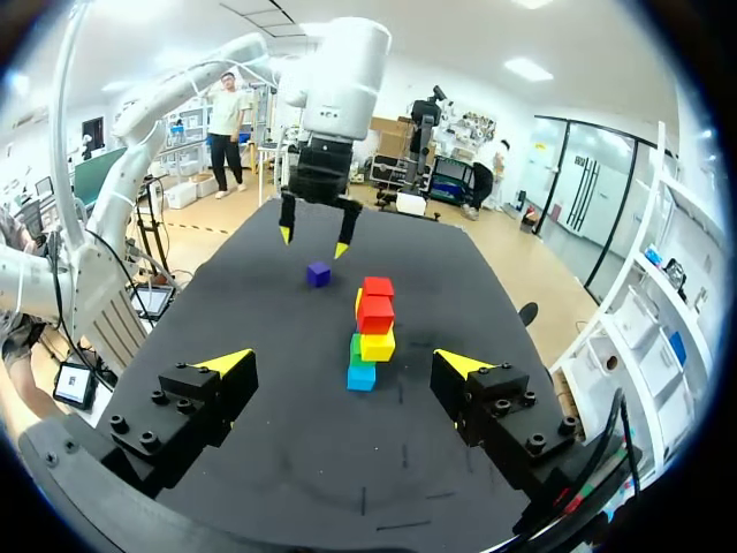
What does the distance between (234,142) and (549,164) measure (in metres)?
5.198

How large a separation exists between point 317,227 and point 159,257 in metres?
1.762

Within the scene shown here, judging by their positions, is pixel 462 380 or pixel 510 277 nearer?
pixel 462 380

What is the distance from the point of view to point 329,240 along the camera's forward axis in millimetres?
585

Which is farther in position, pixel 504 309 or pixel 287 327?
pixel 504 309

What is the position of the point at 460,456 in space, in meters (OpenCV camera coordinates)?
(0.128, 0.225, 0.204)

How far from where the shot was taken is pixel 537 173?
357.1 cm

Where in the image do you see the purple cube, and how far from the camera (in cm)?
(319, 275), 42.4 cm

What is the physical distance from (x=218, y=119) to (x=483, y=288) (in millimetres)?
2957

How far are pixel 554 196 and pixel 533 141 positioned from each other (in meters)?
1.417

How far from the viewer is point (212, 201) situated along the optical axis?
2650 mm

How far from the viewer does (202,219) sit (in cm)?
221.1

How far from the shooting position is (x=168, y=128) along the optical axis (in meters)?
2.168

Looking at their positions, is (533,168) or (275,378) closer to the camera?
(275,378)

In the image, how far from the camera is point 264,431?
0.213m

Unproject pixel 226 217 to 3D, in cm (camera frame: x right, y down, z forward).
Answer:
(-134.5, -54.4, 230.2)

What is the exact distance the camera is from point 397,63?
3.166 metres

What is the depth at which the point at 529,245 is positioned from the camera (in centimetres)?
291.0
